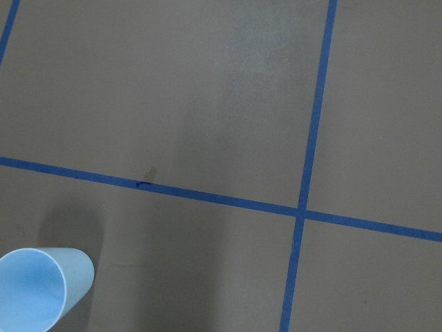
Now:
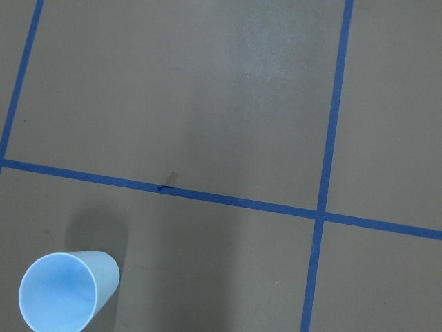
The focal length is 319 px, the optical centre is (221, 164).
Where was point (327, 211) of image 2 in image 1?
[307, 209]
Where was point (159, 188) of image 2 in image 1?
[137, 184]
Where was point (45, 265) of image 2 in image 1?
[14, 262]
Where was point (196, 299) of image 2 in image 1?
[173, 298]
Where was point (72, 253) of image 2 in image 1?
[42, 249]
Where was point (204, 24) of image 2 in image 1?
[187, 18]
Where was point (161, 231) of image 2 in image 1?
[139, 228]
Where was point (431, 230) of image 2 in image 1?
[411, 229]
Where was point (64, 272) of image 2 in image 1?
[35, 270]
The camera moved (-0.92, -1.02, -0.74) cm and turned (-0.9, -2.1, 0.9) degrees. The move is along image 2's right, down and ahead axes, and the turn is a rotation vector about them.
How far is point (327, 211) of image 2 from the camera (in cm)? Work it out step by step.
Match in image 1: (307, 209)
Lens distortion: small
Corrected for the turn = (307, 209) rotated by (0.9, 2.1, -0.9) degrees = (320, 203)
Disparity in y = 203 - 211 = -8 px, too small to triangulate
Depth ≈ 37.0 cm
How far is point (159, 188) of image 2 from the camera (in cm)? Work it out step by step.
Match in image 1: (137, 184)
Lens distortion: small
Corrected for the turn = (137, 184) rotated by (0.9, 2.1, -0.9) degrees = (150, 180)
Disparity in x = 150 - 159 = -9 px, too small to triangulate
Depth ≈ 38.4 cm
